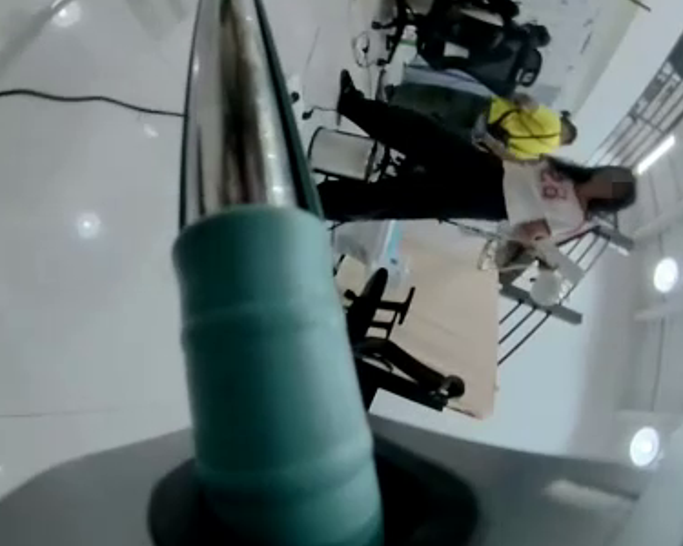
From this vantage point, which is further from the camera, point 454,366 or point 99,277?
point 454,366

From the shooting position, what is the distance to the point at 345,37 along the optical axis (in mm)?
1149

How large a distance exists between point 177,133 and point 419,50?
1.836 metres

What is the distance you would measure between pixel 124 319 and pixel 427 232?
3261 mm

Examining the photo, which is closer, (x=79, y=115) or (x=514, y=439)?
(x=79, y=115)

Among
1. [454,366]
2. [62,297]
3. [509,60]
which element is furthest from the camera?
[454,366]

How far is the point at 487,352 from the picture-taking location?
246.3 cm

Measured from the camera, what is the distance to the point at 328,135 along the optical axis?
123.6 cm

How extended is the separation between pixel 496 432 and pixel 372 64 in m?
3.731

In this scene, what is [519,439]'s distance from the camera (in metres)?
2.687

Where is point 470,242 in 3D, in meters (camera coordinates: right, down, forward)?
(1.600, -0.373, 3.313)

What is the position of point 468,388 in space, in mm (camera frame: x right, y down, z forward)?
(1132, 990, 2232)

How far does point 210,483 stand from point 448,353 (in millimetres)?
2655

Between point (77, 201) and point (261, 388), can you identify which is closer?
point (261, 388)

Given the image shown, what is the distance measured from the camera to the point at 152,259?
553mm

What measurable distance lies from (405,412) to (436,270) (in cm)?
158.6

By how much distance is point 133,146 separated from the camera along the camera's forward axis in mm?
416

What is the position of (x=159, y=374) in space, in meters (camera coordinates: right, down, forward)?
(-0.537, 0.305, 0.679)

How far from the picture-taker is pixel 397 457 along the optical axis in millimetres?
69

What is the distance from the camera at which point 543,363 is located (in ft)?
9.984

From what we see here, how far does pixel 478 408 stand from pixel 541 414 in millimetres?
1534

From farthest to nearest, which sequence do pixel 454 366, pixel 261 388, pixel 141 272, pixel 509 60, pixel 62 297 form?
pixel 454 366
pixel 509 60
pixel 141 272
pixel 62 297
pixel 261 388

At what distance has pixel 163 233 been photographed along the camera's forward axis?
563 mm
